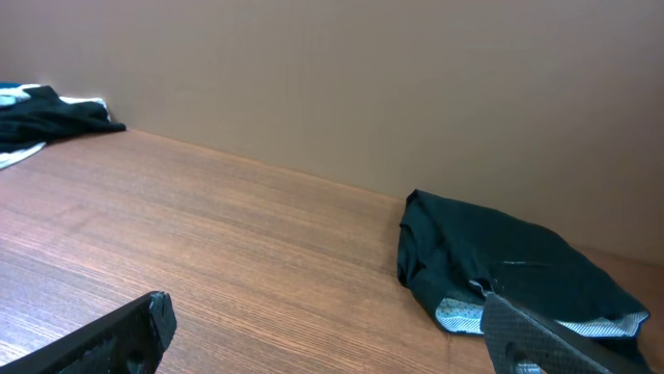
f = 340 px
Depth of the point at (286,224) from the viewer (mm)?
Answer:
479 mm
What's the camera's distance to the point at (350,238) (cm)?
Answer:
47.5 cm
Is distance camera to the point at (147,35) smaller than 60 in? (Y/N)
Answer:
Y
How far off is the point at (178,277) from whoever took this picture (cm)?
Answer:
35.2 cm
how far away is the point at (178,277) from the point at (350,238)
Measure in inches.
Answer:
8.9 in
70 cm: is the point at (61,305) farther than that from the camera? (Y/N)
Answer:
N
